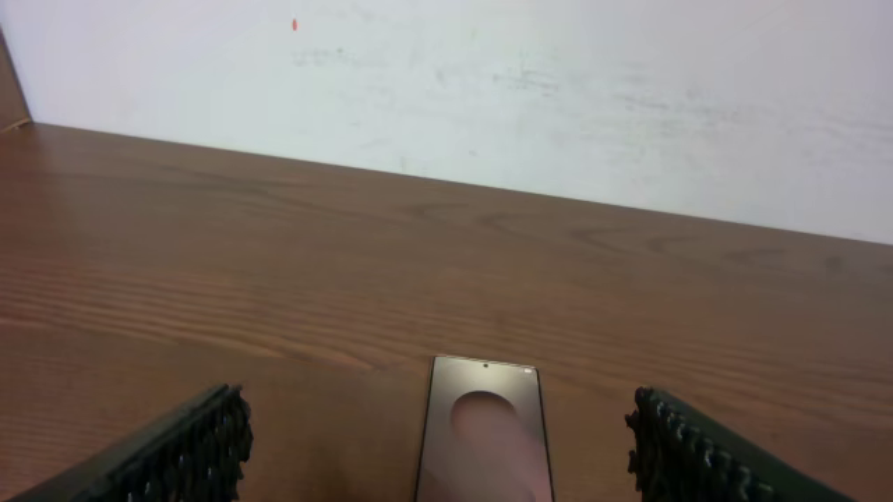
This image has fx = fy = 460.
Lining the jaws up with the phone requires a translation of 2.2 cm to the right and 15.5 cm down.
